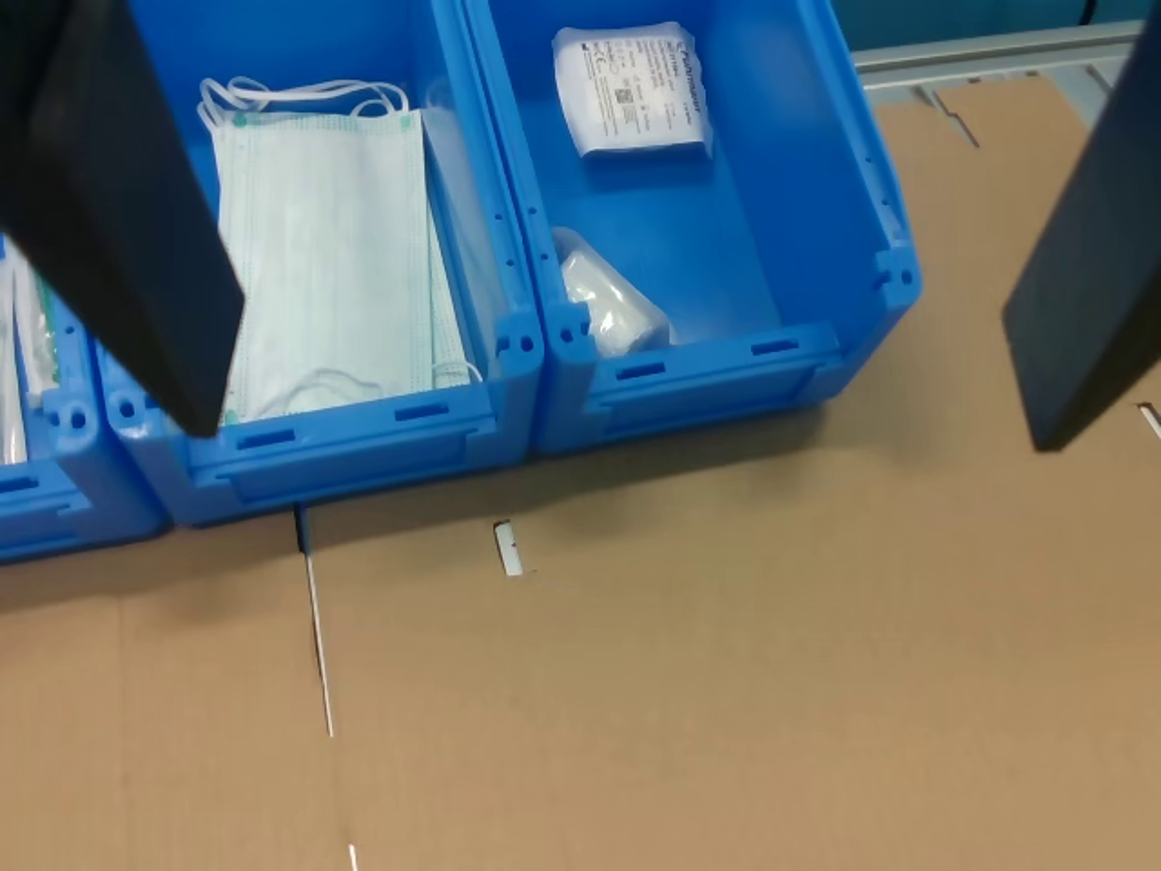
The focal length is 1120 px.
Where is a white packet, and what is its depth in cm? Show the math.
Pixel: (630, 91)
Edges: (559, 97), (703, 87)
Span in pixels = √((703 − 559)² + (97 − 87)²) = 144 px
Real span ≈ 7.4 cm
Depth = focal length × real span / span in pixels = 1120 × 7.4 / 144 = 57.6 cm
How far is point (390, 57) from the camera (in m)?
0.57
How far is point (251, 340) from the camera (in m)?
0.49
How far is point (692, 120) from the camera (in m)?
0.55
